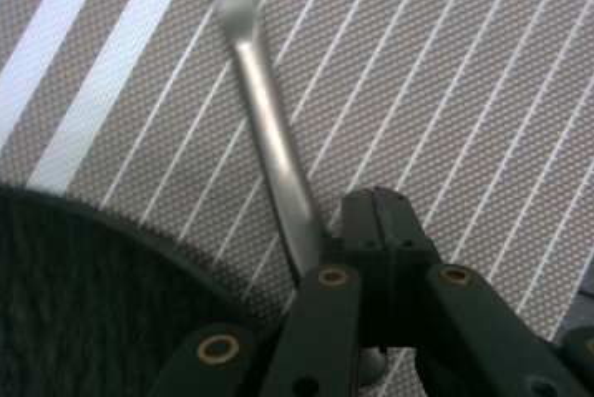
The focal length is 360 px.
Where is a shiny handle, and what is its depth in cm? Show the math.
Position in the image: (267, 140)
Edge pixels: (254, 141), (289, 131)
Apparent size = sqrt((289 - 254)**2 + (141 - 131)**2) = 36 px
Actual size ~ 1.1 cm
Depth = focal length * actual size / apparent size = 360 * 1.1 / 36 = 11.0 cm
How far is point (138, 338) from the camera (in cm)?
9.3
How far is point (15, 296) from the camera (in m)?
0.093
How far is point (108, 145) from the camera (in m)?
0.109
